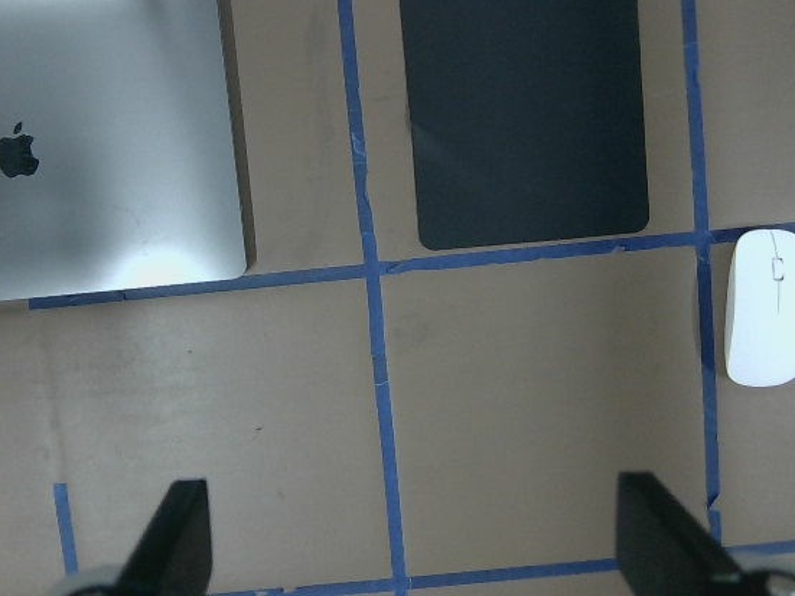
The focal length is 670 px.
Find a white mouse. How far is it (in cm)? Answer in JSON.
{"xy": [769, 303], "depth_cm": 46.7}
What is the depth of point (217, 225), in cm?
47.4
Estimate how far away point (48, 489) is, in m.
0.499
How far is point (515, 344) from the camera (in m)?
0.488
